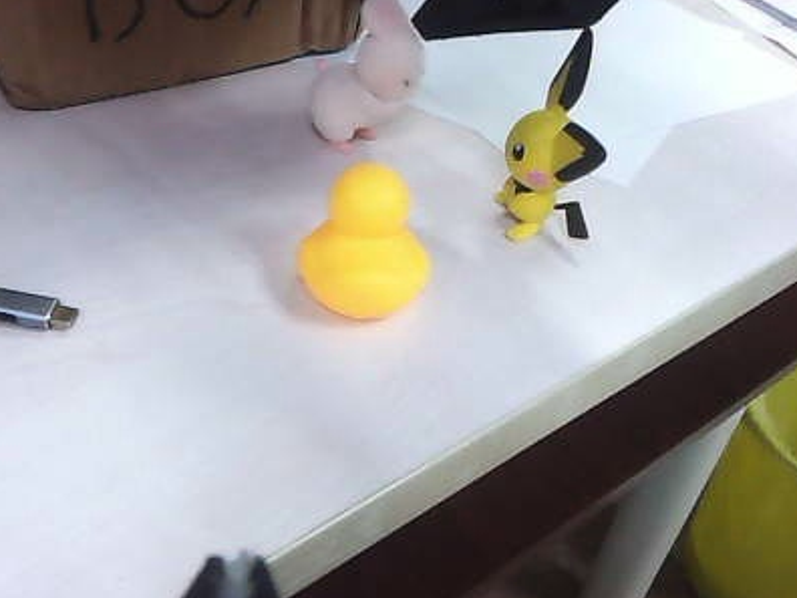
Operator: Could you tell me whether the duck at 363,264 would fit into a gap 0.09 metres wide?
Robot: Yep.
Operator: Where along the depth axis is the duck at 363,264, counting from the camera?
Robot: About 29.6 centimetres.
